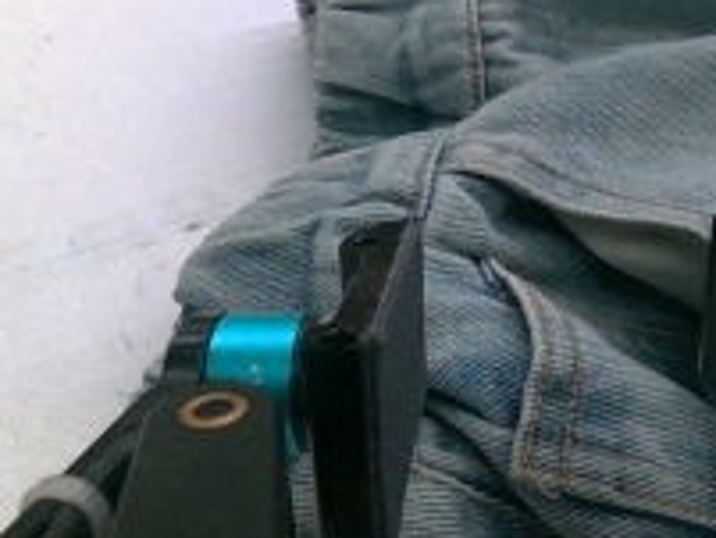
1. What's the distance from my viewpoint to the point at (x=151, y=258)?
206 mm.
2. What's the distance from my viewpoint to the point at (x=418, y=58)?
211 mm.
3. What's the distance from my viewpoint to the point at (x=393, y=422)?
87 mm.
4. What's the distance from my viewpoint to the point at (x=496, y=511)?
106 mm.
